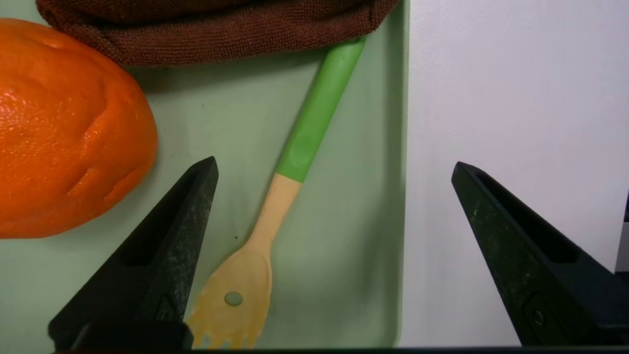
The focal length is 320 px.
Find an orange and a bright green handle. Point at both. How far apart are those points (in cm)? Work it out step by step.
Orange: pixel (79, 132), depth ≈ 9.6 cm
Bright green handle: pixel (326, 90), depth ≈ 14.4 cm
Offset across the image ≈ 8.1 cm
Depth offset = 14.4 − 9.6 = 4.8 cm
Total distance = √(offset across the image² + depth offset²) = √(8.1² + 4.8²) = 9.4 cm
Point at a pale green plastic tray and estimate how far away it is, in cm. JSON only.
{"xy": [226, 104], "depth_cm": 15.5}
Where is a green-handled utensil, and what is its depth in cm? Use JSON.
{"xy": [228, 317], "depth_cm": 16.8}
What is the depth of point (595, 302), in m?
0.064
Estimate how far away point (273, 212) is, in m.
0.154
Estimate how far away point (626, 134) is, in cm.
17.2
